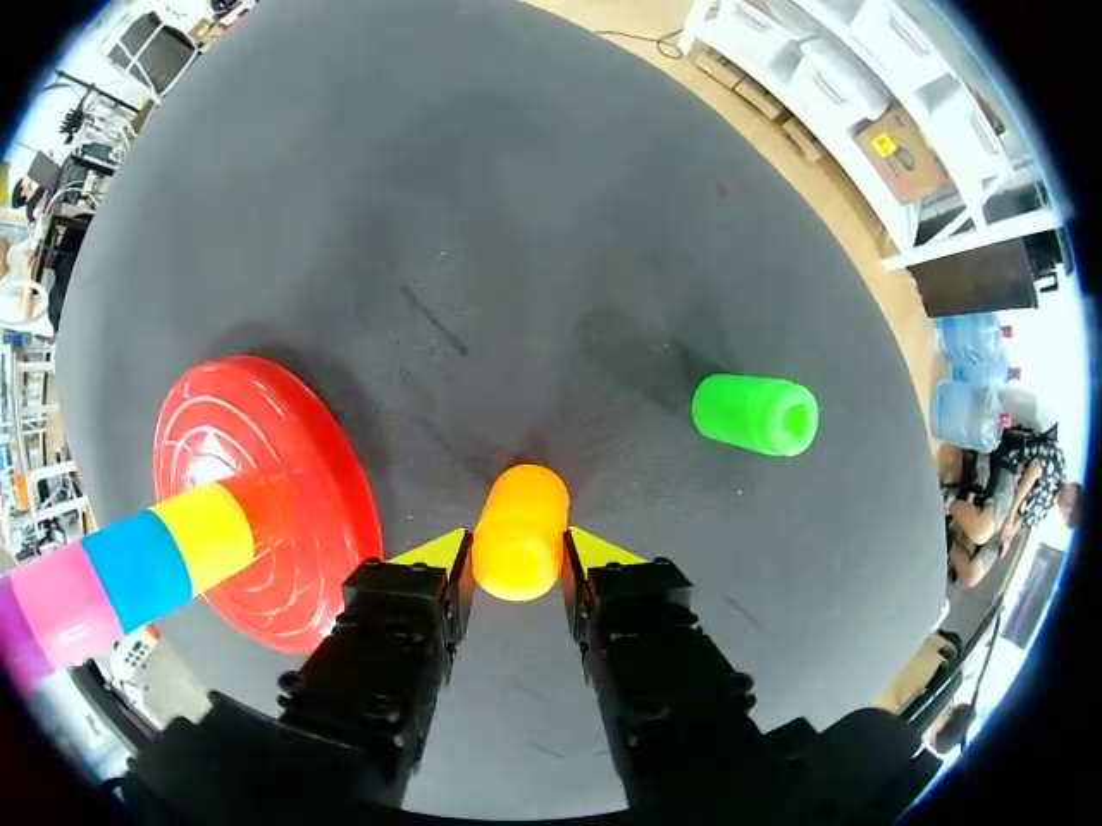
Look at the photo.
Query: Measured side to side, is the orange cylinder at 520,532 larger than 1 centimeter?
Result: Yes
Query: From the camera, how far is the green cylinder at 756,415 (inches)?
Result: It's 3.8 inches away.
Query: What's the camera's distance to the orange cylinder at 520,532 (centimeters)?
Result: Estimated at 9.5 centimeters.
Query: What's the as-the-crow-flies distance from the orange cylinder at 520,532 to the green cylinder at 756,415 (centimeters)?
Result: It's about 7.8 centimeters.
